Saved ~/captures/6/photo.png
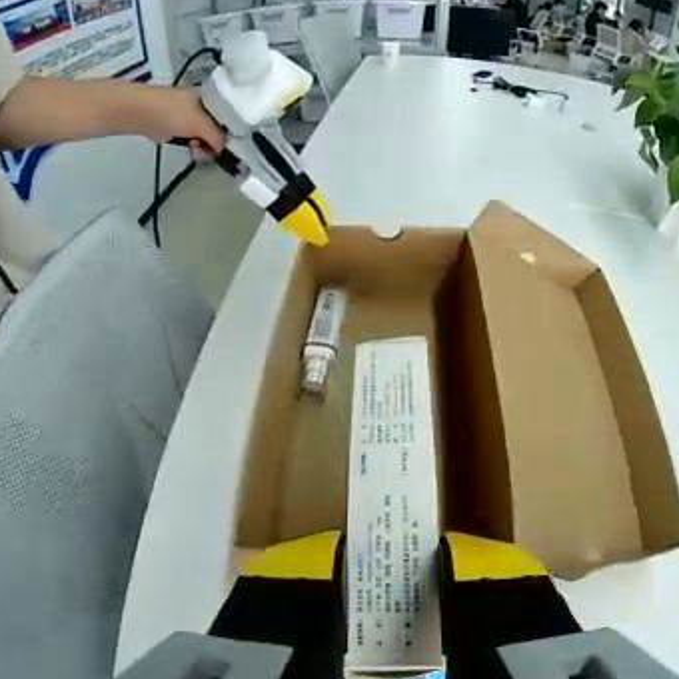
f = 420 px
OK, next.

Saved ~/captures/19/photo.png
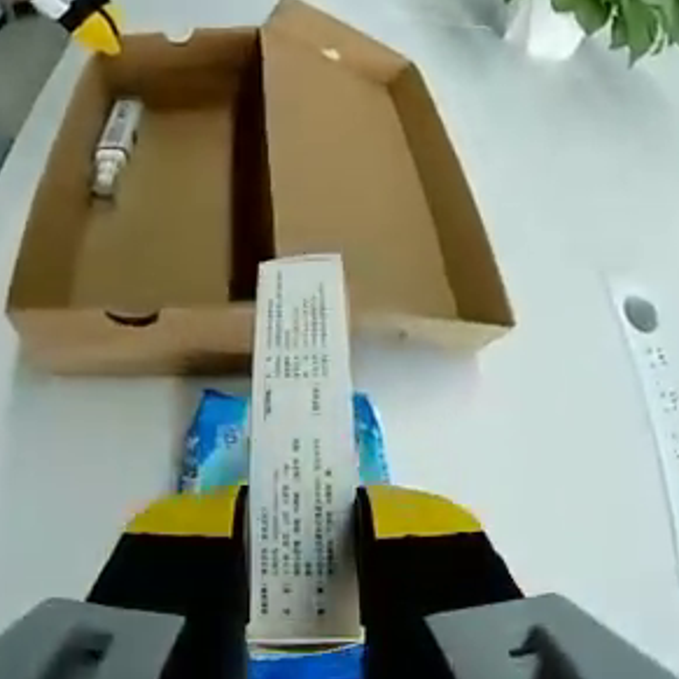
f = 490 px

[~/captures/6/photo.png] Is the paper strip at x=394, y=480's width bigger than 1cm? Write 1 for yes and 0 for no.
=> 1
